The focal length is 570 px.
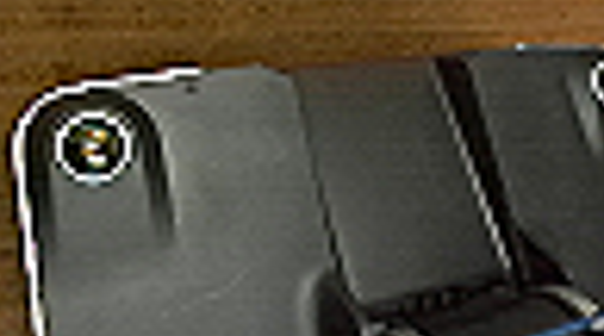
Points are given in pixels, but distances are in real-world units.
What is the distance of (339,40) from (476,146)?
204 mm

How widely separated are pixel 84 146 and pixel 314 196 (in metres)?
0.19

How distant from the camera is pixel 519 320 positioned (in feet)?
1.42

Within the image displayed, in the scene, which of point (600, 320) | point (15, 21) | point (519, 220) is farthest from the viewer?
point (15, 21)

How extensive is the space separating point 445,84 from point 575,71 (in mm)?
150

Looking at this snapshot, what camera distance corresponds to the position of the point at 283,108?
0.51 meters

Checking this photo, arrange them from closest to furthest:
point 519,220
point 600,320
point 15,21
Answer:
point 600,320
point 519,220
point 15,21

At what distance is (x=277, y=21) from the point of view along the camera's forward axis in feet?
2.20

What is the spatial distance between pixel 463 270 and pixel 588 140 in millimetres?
209

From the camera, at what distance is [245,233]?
47.1cm

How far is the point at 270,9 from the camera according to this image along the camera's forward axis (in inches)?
26.80

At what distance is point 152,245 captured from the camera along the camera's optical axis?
1.482 feet

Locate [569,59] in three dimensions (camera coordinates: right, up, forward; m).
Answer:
(0.302, 0.123, 0.615)

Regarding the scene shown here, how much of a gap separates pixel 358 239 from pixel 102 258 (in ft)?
0.72

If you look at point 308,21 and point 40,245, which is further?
point 308,21

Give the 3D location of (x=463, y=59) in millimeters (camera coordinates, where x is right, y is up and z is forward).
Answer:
(172, 116, 585)

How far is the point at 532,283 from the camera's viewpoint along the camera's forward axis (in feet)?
1.74

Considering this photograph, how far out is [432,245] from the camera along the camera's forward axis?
1.784 feet

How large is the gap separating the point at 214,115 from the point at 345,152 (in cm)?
13.7

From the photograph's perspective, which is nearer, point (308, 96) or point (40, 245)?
point (40, 245)

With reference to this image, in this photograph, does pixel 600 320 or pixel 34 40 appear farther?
pixel 34 40

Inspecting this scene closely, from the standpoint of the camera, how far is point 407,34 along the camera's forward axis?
68.1 cm

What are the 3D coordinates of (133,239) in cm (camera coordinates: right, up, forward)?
(-12.9, -5.5, 44.9)
